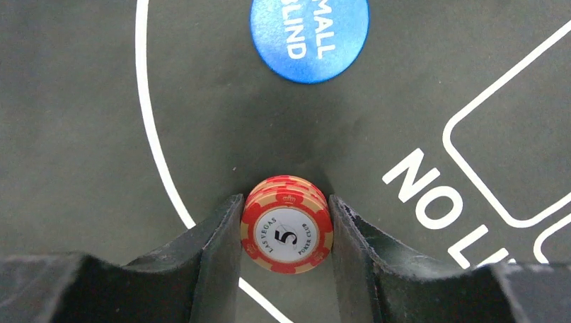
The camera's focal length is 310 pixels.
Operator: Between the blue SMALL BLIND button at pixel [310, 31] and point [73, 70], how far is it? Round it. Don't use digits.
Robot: eleven centimetres
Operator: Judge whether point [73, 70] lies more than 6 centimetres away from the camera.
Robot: yep
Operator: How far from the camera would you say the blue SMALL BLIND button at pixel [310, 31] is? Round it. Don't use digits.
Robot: thirteen centimetres
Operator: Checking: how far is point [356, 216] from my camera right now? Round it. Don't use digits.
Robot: eleven centimetres
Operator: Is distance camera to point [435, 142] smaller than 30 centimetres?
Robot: yep
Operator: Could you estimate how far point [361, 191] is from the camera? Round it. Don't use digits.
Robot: fifteen centimetres
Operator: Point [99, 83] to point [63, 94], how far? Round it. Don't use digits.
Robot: two centimetres
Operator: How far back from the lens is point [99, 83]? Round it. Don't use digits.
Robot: fourteen centimetres
